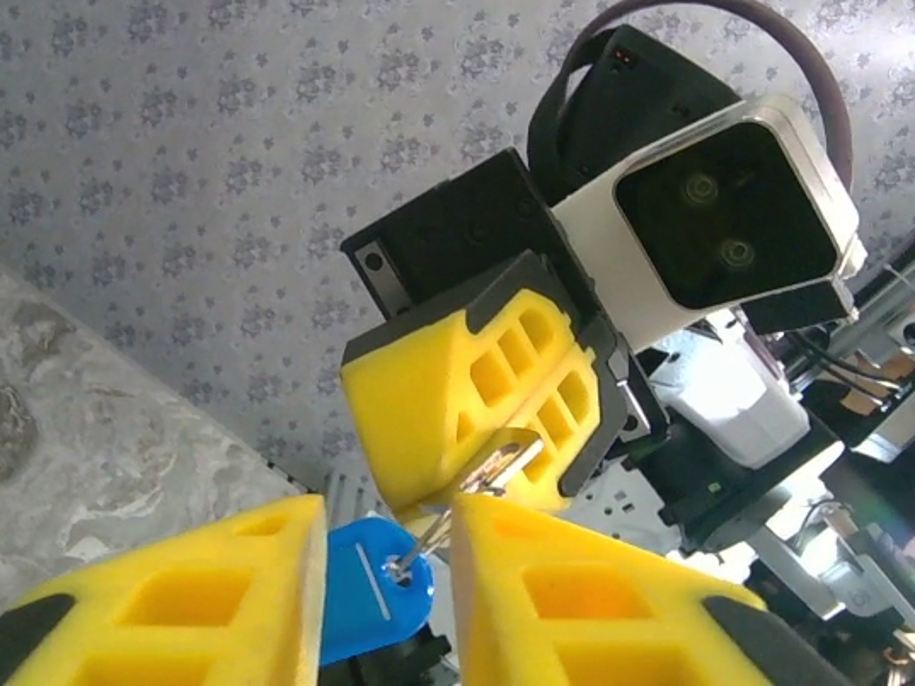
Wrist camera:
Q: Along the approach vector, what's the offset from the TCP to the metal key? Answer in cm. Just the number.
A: 4.1
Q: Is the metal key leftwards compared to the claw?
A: no
